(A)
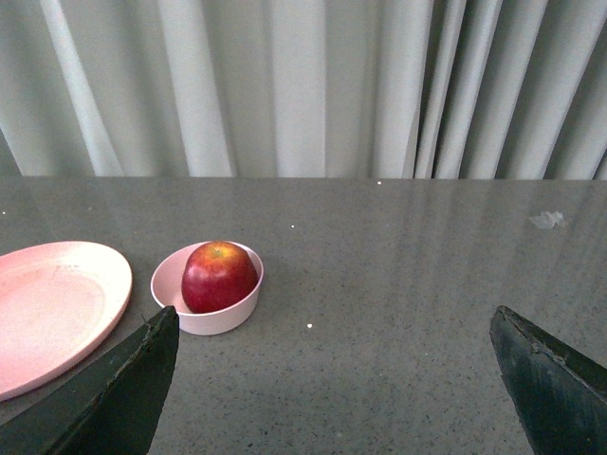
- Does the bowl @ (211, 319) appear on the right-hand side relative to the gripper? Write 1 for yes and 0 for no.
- 0
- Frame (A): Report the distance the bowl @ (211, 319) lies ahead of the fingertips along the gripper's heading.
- ~0.199 m
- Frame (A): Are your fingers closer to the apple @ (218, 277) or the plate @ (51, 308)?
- the apple
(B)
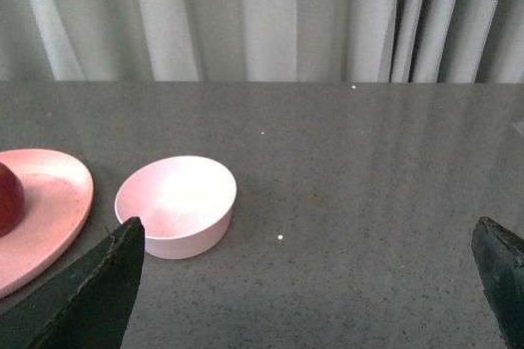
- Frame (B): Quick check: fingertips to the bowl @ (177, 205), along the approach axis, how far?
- ~0.269 m
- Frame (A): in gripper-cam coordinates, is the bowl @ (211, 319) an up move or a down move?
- down
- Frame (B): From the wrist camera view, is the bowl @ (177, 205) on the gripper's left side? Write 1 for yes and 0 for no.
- 1
